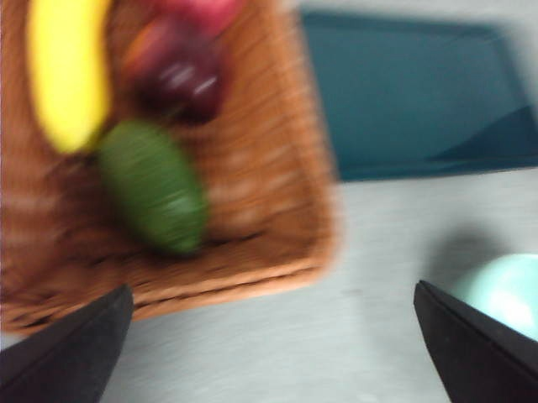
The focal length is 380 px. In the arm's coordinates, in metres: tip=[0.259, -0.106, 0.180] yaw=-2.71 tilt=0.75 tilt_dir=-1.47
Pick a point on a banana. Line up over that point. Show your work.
Banana: at (68, 75)
Where the gripper would land: (213, 318)
Offset right in the image ≈ -0.101 m
Offset up in the image ≈ 0.139 m
Image right, in the arm's axes = (cos(yaw), sin(yaw)) = (cos(-2.71), sin(-2.71)) = (-0.908, -0.418)
Image up, in the arm's axes = (-sin(yaw), cos(yaw)) = (0.418, -0.908)
Move = offset right × image right + offset up × image up = -0.101 × (-0.908, -0.418) + 0.139 × (0.418, -0.908) = (0.150, -0.084) m
Target = tip + move = (0.259, -0.106) + (0.150, -0.084) = (0.409, -0.190) m
Length of the move = √(0.150² + (-0.084)²) = 0.172 m
Lined up before moving (within 0.02 m)? 0.172 ≥ 0.02, so no
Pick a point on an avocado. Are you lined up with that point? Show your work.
Avocado: at (154, 186)
Where the gripper would land: (213, 318)
Offset right in the image ≈ -0.045 m
Offset up in the image ≈ 0.070 m
Image right, in the arm's axes = (cos(yaw), sin(yaw)) = (cos(-2.71), sin(-2.71)) = (-0.908, -0.418)
Image up, in the arm's axes = (-sin(yaw), cos(yaw)) = (0.418, -0.908)
Move = offset right × image right + offset up × image up = -0.045 × (-0.908, -0.418) + 0.070 × (0.418, -0.908) = (0.070, -0.045) m
Target = tip + move = (0.259, -0.106) + (0.070, -0.045) = (0.329, -0.151) m
Length of the move = √(0.070² + (-0.045)²) = 0.083 m
Lined up (within 0.02 m)? 0.083 ≥ 0.02, so no
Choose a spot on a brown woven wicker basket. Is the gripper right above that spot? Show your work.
Brown woven wicker basket: at (262, 159)
Where the gripper would land: (213, 318)
Offset right in the image ≈ 0.027 m
Offset up in the image ≈ 0.109 m
Image right, in the arm's axes = (cos(yaw), sin(yaw)) = (cos(-2.71), sin(-2.71)) = (-0.908, -0.418)
Image up, in the arm's axes = (-sin(yaw), cos(yaw)) = (0.418, -0.908)
Move = offset right × image right + offset up × image up = 0.027 × (-0.908, -0.418) + 0.109 × (0.418, -0.908) = (0.021, -0.110) m
Target = tip + move = (0.259, -0.106) + (0.021, -0.110) = (0.280, -0.216) m
Length of the move = √(0.021² + (-0.110)²) = 0.112 m
Lined up (within 0.02 m)? 0.112 ≥ 0.02, so no
